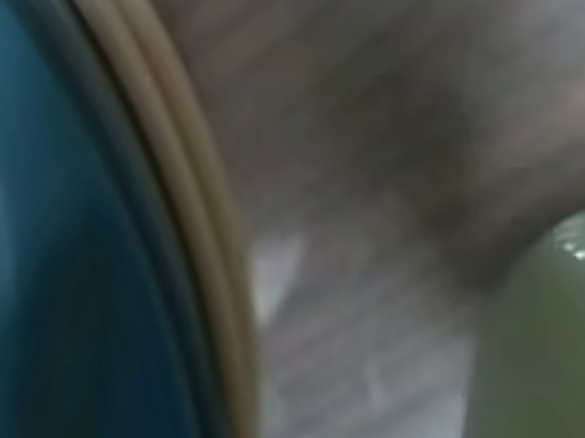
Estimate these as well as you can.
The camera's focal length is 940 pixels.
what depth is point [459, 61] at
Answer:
Around 16.1 centimeters.
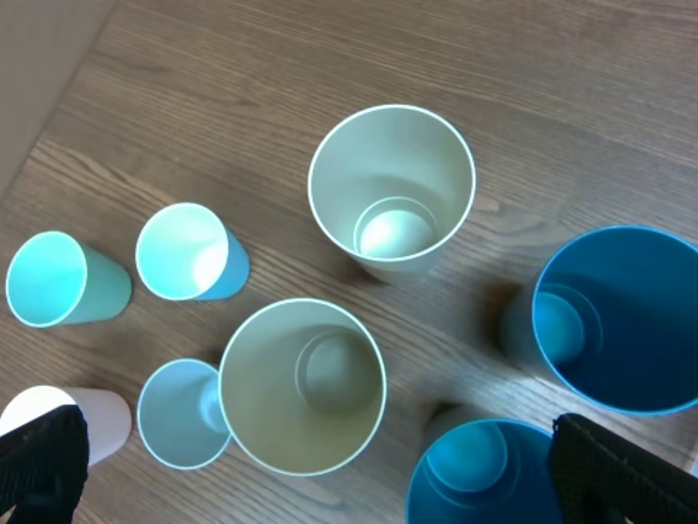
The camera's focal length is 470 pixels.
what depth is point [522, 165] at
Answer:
Around 42.0 centimeters.
